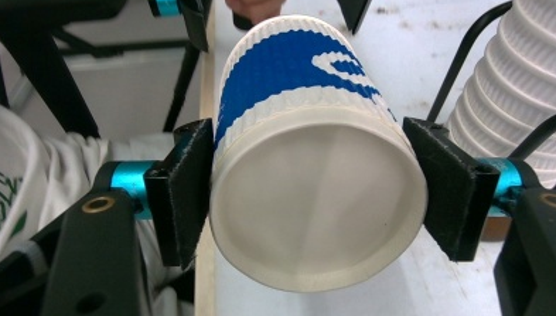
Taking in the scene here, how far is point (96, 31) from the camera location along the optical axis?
5.121ft

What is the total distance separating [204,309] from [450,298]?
16.3 centimetres

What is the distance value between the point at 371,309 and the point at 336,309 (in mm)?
23

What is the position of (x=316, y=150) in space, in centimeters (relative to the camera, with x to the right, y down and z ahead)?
(0.9, -0.2, 7.0)

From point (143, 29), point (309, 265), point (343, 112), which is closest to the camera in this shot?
point (343, 112)

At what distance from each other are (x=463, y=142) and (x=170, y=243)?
192 mm

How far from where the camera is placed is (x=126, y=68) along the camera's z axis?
1.356 meters

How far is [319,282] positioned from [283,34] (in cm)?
8.0

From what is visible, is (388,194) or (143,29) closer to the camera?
(388,194)

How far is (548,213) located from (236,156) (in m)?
0.065

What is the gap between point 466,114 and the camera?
0.189 metres

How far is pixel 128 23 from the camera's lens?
159.6cm

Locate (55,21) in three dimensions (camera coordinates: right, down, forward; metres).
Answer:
(-0.267, -0.164, 0.371)

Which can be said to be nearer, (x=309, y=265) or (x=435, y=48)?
(x=309, y=265)

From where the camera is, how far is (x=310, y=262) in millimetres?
89

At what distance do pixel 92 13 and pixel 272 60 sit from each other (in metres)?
0.383

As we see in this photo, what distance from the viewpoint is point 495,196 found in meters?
0.072

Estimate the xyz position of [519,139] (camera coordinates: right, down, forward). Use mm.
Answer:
(131, -10, 163)

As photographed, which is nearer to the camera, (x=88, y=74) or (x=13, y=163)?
(x=13, y=163)

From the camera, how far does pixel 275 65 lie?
87 millimetres

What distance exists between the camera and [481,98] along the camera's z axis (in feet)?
0.567

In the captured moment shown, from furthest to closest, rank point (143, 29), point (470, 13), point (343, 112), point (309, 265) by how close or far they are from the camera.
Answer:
point (143, 29), point (470, 13), point (309, 265), point (343, 112)

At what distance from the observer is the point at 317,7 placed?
422 mm
